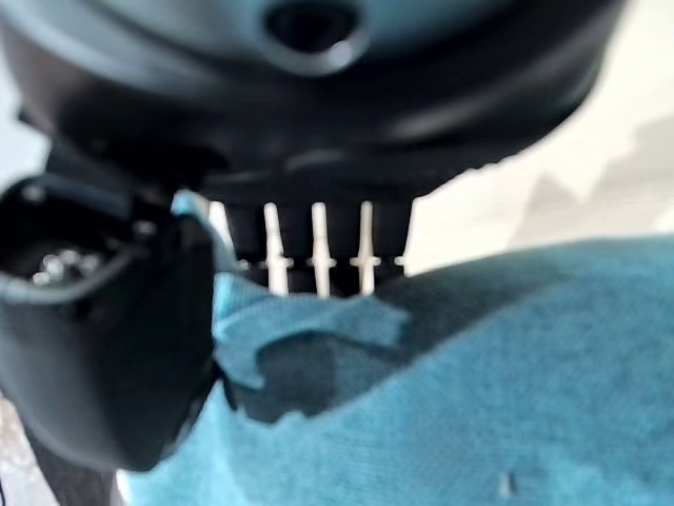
[request] What is the depth value of pixel (x=468, y=288)?
[reply] 10.1 cm
[request] What is the depth value of pixel (x=222, y=402)?
[reply] 10.2 cm
[request] What is the depth value of pixel (x=638, y=263)?
[reply] 9.4 cm
[request] What is the depth value of pixel (x=347, y=208)?
[reply] 11.6 cm
[request] What is the depth value of pixel (x=609, y=380)?
[reply] 8.2 cm
[request] What is the depth value of pixel (x=387, y=380)?
[reply] 9.5 cm
[request] Pixel (x=572, y=427) — depth?
[reply] 8.0 cm
